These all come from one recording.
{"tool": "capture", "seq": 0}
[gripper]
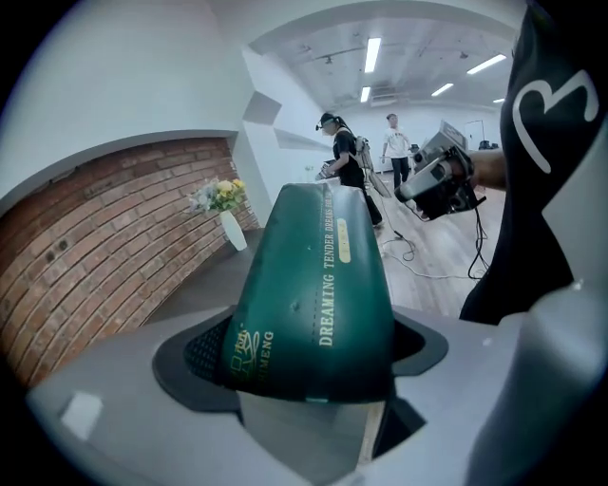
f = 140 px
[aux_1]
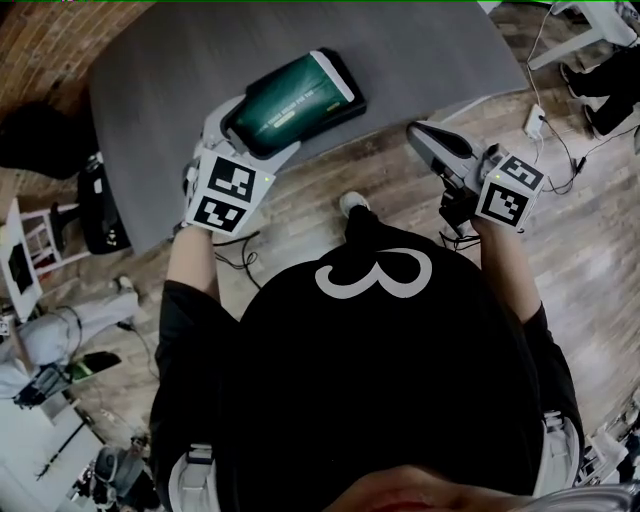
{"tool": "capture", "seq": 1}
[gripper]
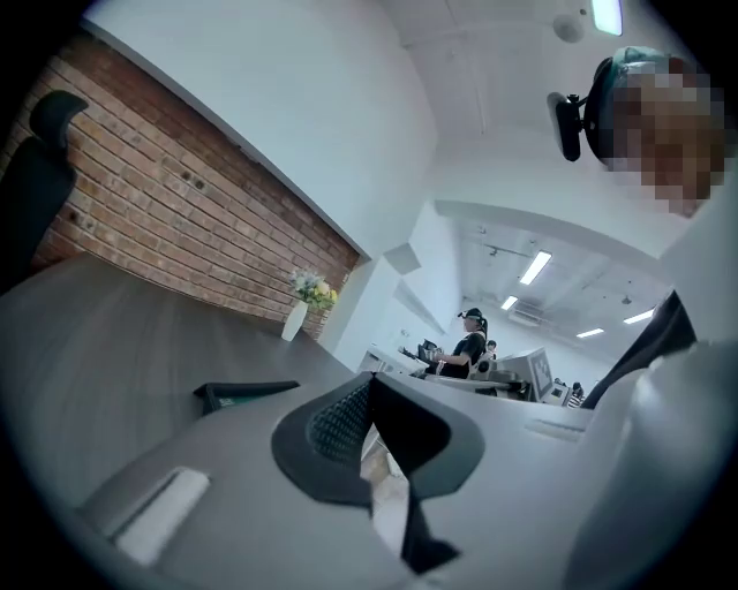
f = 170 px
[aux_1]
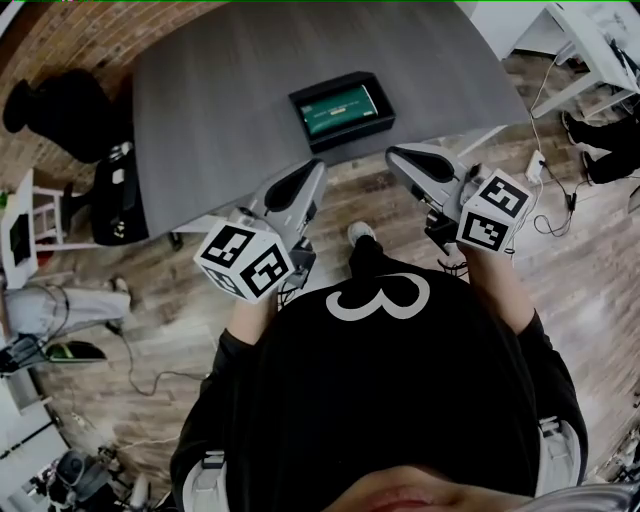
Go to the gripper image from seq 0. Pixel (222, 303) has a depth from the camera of 39.0 cm.
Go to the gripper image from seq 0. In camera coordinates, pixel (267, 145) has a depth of 94.3 cm.
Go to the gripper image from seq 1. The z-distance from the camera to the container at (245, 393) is 24.7 cm.
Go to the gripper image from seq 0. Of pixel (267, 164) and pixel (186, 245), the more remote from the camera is pixel (267, 164).
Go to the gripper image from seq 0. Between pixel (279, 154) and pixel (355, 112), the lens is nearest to pixel (279, 154).
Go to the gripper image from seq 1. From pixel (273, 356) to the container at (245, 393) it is 35.2 cm.
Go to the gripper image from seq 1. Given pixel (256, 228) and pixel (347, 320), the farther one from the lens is pixel (347, 320).
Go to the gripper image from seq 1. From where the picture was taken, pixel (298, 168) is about 62.6 cm away.
